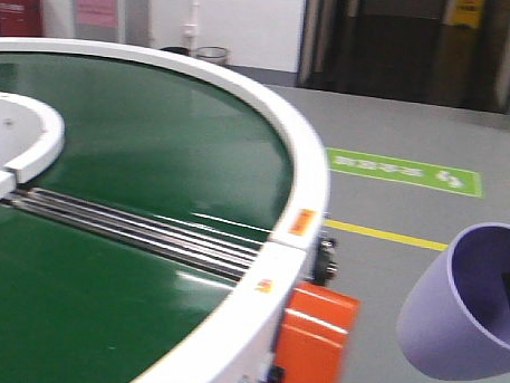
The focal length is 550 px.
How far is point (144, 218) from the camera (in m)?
0.98
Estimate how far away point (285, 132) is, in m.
1.29
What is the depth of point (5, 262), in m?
0.85
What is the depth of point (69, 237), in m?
0.91
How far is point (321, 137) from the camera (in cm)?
117.7
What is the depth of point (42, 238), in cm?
90.9
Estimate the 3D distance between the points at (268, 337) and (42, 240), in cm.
42.3
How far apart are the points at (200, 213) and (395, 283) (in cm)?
136.8
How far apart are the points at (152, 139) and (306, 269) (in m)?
0.59
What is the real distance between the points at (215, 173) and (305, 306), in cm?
43.0
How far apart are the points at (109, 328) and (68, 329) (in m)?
0.05
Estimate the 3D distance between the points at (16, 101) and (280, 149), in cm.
67.7
